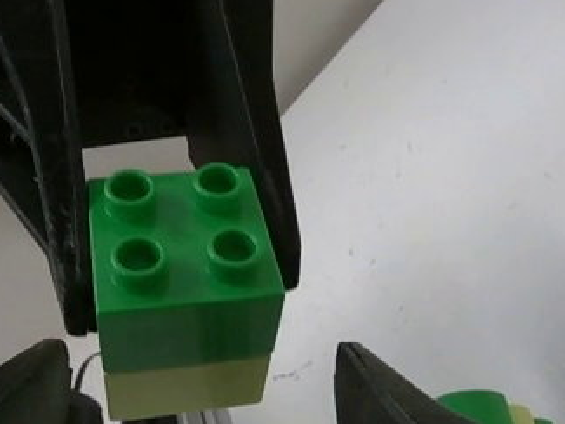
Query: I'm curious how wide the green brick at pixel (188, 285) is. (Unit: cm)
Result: That'd be about 3.0 cm.
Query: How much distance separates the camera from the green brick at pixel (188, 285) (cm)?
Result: It's roughly 11.3 cm from the lens.
